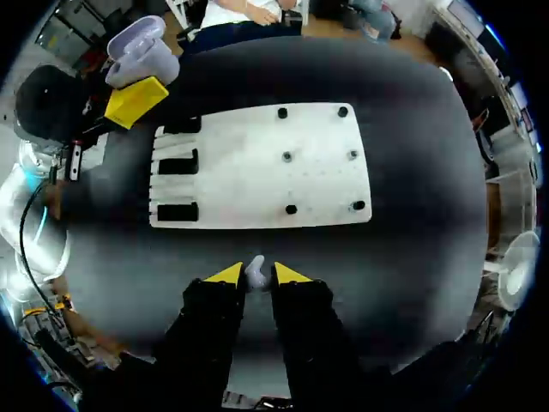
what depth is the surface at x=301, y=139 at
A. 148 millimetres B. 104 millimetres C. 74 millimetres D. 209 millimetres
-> D
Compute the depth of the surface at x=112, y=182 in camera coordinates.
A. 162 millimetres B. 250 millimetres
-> B
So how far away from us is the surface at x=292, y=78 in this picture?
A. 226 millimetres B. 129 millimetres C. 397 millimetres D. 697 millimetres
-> A
